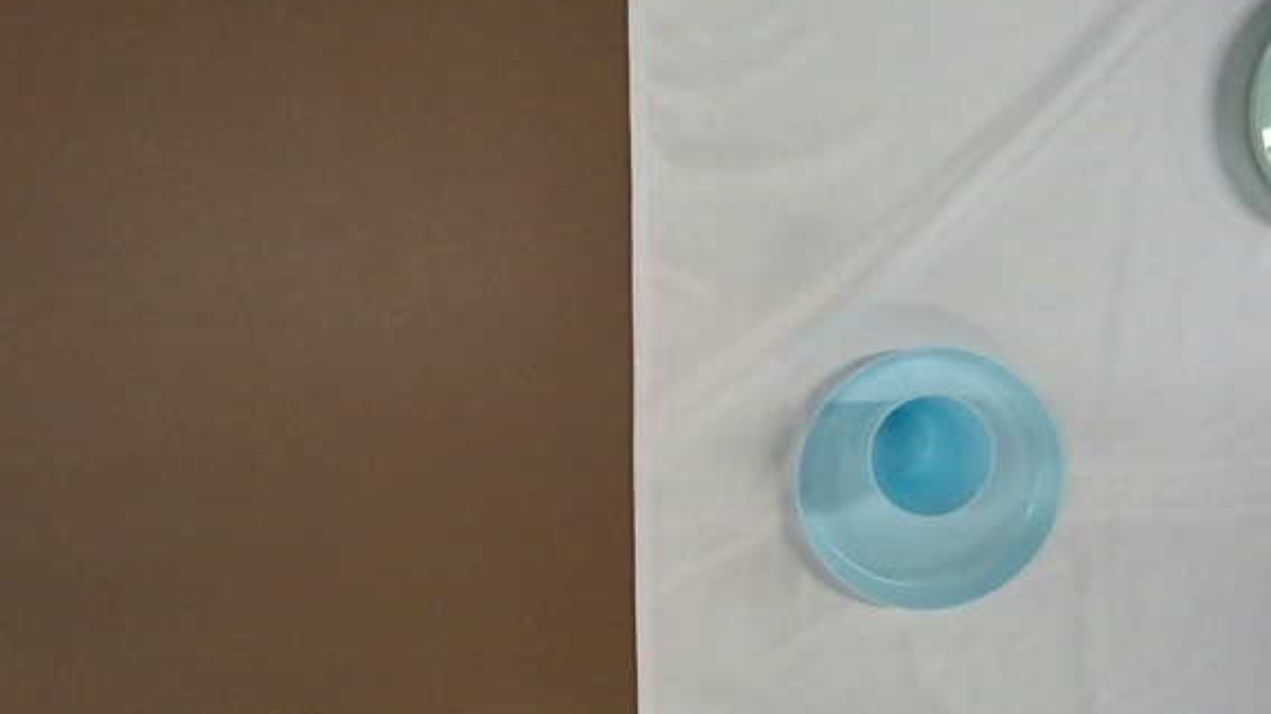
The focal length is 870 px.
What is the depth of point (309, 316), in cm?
60.5
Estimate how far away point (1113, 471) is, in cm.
61.4
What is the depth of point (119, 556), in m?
0.628
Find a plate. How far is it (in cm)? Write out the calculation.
Position in the image: (931, 453)
Edge pixels: (797, 477), (1061, 477)
Size in the image = 1061 - 797 = 264 px
Real size ≈ 18.6 cm
Depth = focal length * real size / size in the image = 870 * 18.6 / 264 = 61.3 cm
